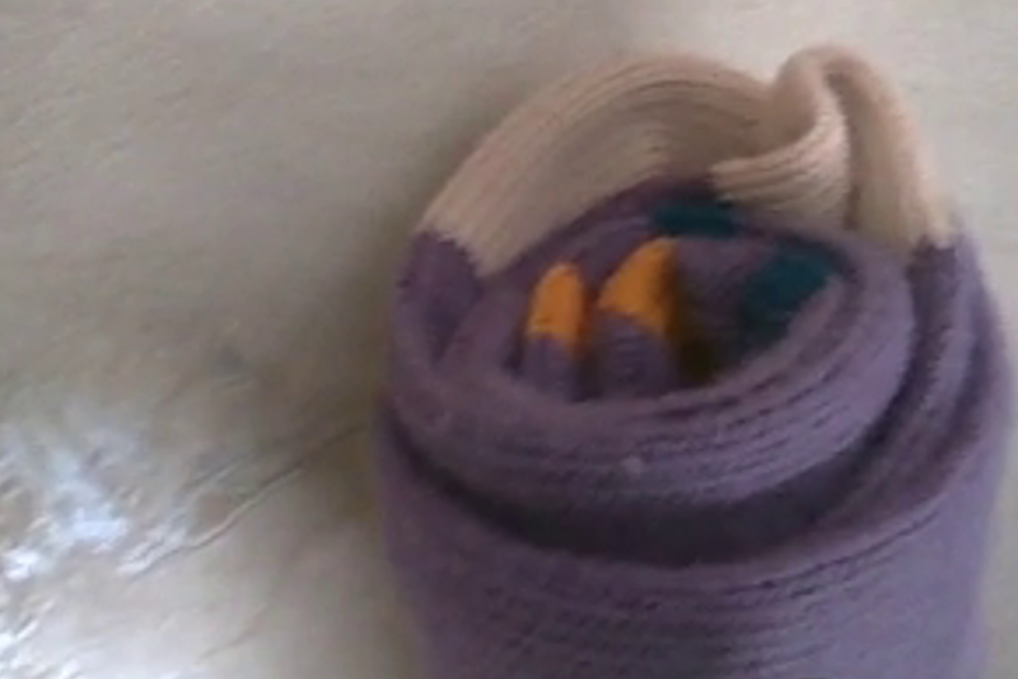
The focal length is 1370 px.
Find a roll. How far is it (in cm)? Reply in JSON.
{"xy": [690, 509], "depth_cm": 11.1}
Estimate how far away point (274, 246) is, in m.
0.138
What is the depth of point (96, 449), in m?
0.130
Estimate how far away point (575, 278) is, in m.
0.132
